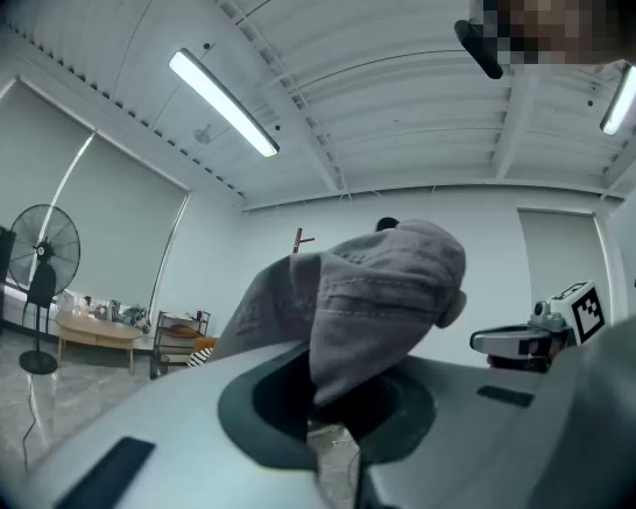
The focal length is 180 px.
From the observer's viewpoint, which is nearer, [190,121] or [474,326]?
[474,326]

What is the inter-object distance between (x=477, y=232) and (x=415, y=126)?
125.7 centimetres

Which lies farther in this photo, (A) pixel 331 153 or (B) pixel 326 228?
(B) pixel 326 228

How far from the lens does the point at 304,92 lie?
119.9cm

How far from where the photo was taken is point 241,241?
119.72 inches

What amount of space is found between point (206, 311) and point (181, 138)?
8.537ft

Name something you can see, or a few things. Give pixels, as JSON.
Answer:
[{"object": "cap", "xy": [375, 296]}]

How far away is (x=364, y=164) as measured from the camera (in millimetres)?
1948

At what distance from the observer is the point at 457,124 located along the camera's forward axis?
1.125 m

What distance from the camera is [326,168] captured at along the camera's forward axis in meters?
1.905

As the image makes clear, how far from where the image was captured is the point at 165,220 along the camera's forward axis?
83.03 inches

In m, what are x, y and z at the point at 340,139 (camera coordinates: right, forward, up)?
(0.239, 1.655, 1.219)

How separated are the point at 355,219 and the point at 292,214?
1.030m

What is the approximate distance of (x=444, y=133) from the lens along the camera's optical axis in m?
1.265

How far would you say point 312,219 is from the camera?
249.7 cm

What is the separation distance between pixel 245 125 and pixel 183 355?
9.574 feet

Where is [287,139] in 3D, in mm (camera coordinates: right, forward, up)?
(-344, 1742, 1288)

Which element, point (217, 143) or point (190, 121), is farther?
point (217, 143)
